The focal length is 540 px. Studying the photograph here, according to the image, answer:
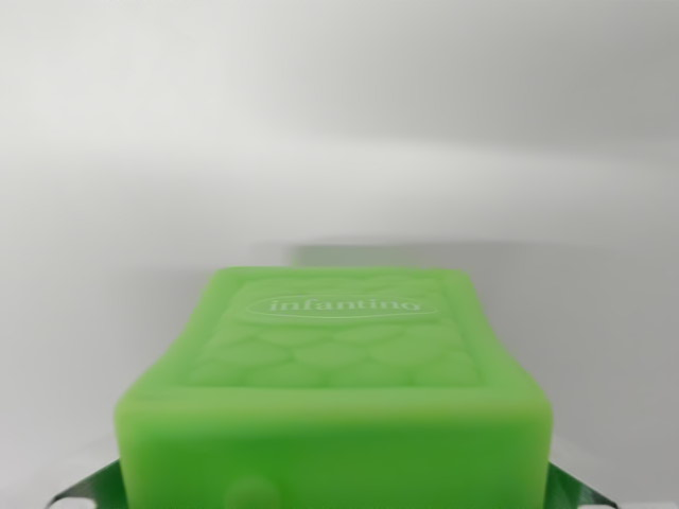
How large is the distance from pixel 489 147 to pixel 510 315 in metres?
0.042

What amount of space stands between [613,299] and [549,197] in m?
0.031

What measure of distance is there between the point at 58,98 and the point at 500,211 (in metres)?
0.102

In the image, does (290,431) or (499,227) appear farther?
(499,227)

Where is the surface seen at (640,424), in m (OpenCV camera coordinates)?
(0.077, 0.044, 0.142)

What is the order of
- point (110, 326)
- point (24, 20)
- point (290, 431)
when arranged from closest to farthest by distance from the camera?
point (290, 431), point (24, 20), point (110, 326)

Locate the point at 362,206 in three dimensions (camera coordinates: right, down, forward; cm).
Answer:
(0.3, -1.2, 12.6)

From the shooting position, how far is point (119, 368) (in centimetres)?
13.8

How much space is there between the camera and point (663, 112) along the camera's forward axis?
119mm

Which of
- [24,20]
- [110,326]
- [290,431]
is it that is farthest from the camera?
[110,326]

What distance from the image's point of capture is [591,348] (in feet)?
0.446

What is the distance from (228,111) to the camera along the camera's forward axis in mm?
120

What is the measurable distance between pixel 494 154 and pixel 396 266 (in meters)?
0.034

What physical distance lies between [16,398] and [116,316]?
0.037m

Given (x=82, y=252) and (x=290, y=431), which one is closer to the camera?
(x=290, y=431)

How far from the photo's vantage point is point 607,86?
11.8 cm

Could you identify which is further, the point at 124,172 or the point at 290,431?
the point at 124,172

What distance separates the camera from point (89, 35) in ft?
0.377

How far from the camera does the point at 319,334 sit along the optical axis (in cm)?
8.9

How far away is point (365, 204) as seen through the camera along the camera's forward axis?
0.412 ft

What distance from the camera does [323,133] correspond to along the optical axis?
12.1 centimetres

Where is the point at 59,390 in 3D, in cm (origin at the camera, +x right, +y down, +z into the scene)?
(-7.5, 3.5, 14.0)

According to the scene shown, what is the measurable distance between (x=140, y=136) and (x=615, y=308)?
0.120 metres
